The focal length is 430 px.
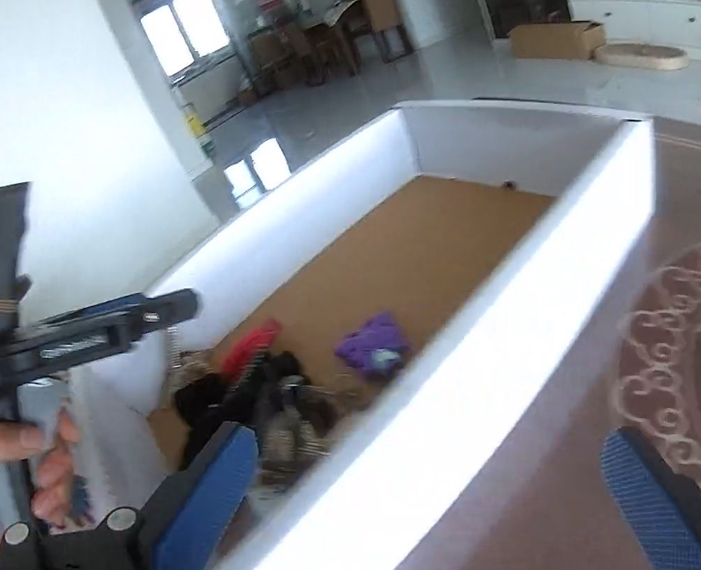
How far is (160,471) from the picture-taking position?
0.324 metres

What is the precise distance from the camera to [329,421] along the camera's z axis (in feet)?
1.014

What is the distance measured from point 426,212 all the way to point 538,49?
2.761 meters

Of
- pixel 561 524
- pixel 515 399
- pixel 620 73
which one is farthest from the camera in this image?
pixel 620 73

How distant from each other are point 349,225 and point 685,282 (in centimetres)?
37.5

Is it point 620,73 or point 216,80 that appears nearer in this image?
point 620,73

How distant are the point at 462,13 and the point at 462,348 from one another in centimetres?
484.0

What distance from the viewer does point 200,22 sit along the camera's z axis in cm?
431.1

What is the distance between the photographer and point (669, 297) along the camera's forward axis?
0.846 feet

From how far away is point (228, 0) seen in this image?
434.0 cm

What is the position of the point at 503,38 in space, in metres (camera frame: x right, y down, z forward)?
(1.175, -2.078, 3.001)

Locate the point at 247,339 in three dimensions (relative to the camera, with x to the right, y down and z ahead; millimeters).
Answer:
(-102, 52, 414)

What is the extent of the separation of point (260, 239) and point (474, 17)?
4732mm

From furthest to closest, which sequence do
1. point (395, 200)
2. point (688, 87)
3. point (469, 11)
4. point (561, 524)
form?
point (469, 11), point (688, 87), point (395, 200), point (561, 524)

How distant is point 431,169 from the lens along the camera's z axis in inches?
21.38

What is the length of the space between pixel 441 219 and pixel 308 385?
234mm

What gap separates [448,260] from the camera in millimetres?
398

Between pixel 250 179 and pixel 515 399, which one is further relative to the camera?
pixel 250 179

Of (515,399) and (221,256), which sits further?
(221,256)

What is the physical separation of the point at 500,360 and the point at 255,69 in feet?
17.736

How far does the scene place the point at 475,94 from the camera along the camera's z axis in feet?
7.680

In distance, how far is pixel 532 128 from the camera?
1.288 ft

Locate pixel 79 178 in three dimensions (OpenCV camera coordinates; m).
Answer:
(-1.230, -0.476, 1.614)
